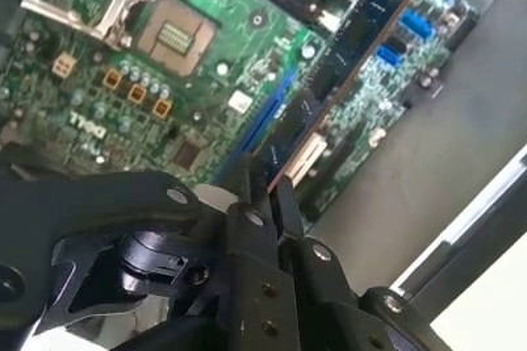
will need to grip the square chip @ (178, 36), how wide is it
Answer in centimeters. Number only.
4.0
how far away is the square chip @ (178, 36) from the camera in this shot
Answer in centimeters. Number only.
33.0
